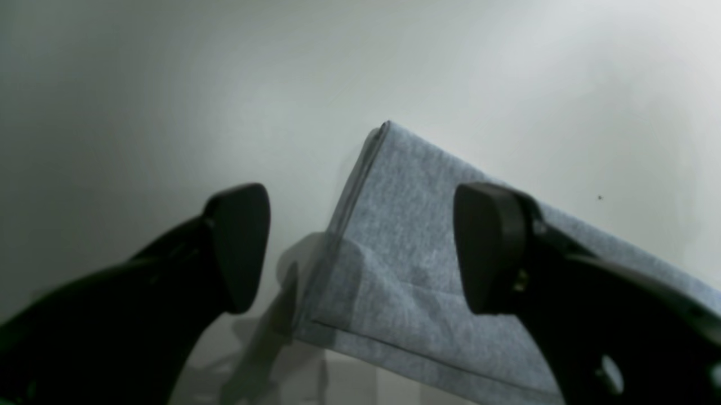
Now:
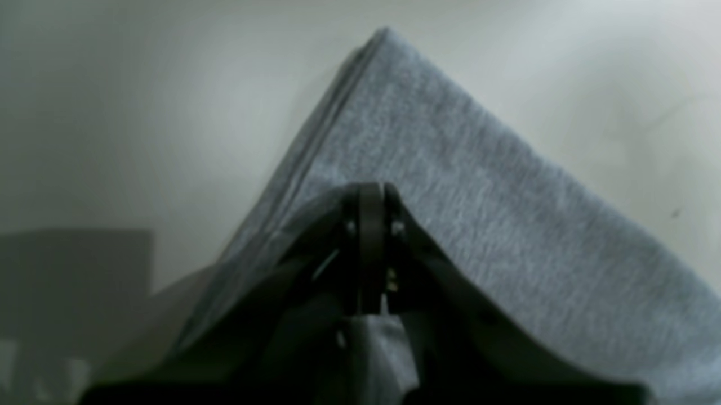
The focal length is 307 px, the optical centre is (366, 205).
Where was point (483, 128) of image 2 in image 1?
[452, 167]
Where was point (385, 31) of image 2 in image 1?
[389, 124]
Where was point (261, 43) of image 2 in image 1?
[321, 136]
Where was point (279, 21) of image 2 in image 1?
[329, 122]
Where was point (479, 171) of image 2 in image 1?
[453, 191]
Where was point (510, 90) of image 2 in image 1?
[466, 141]
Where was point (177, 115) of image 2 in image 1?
[282, 182]
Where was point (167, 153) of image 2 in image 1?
[279, 203]
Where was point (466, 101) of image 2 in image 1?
[439, 153]
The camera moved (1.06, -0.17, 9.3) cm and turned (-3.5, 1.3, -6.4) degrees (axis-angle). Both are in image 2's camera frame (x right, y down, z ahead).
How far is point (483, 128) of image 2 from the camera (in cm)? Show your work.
Same point in image 1: (452, 167)
Lens distortion: small
With the camera's turn undone = (452, 167) rotated by (3.5, -1.3, 6.4) degrees = (450, 158)
Shift in x = 450 - 483 = -33 px
Pixels from centre = 450 - 366 = 84 px
Depth = (focal length * move right - pixels from centre * move ahead) / shift = (307 * 1.06 - 84 * 9.3) / (-33) = (325.42 - 781.2) / (-33) = -455.78 / (-33) = 13.8 cm
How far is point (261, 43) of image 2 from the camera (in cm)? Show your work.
Same point in image 1: (321, 136)
Lens distortion: small
With the camera's turn undone = (321, 136) rotated by (3.5, -1.3, 6.4) degrees = (322, 111)
Shift in y = 111 - 43 = 68 px
Pixels from centre = 111 - 205 = -94 px
Depth = (focal length * move down - pixels from centre * move ahead) / shift = (307 * (-0.17) - (-94) * 9.3) / 68 = (-52.19 - (-874.2)) / 68 = 822.01 / 68 = 12.1 cm
